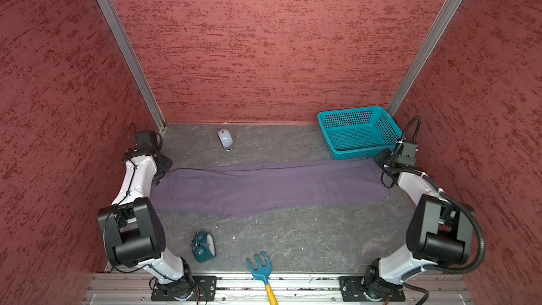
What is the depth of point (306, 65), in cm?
99.6
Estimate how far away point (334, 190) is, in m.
0.99
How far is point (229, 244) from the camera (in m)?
0.85
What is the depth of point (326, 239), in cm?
86.3
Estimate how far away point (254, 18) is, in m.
0.84
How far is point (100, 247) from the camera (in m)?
0.81
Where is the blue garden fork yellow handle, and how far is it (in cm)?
(263, 273), 76.6 cm
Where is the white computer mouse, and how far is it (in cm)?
(224, 135), 108.0 cm
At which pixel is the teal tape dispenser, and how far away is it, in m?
(204, 248), 0.764 m
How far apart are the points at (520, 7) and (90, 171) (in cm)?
133.3
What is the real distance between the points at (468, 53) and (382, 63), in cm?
29.3
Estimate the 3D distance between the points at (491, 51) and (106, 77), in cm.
124.9
